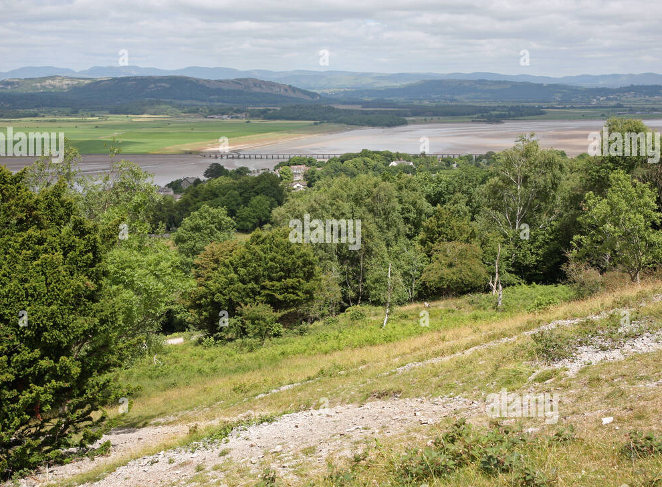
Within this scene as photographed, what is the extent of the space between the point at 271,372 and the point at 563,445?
18518 mm

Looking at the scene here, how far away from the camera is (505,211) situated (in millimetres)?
54131

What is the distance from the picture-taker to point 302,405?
60.3 ft

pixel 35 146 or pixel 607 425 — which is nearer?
pixel 607 425

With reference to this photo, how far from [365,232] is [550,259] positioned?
687 inches

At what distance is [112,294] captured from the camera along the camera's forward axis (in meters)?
21.6

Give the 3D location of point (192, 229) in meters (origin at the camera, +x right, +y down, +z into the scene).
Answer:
(-15.62, -1.60, 64.62)

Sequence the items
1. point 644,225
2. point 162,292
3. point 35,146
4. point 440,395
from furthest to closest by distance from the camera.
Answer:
point 35,146, point 644,225, point 162,292, point 440,395

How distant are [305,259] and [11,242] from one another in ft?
93.5

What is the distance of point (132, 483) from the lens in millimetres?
12729

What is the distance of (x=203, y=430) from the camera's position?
16.8 m

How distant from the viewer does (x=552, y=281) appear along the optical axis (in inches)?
2115

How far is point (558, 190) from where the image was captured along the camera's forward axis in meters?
53.2

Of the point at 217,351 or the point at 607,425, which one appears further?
the point at 217,351

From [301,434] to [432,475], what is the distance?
571 cm

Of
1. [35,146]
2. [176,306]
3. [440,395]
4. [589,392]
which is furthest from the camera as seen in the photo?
[176,306]

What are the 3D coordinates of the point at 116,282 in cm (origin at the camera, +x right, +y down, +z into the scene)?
(-943, 172, 2493)

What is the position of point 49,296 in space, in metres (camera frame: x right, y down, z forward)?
(-7.22, 1.37, 14.56)

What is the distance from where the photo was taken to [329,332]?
36290mm

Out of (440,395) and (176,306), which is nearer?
(440,395)

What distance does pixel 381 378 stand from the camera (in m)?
19.9

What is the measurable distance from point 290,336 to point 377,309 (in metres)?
11.1

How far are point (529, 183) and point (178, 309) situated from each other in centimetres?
3471
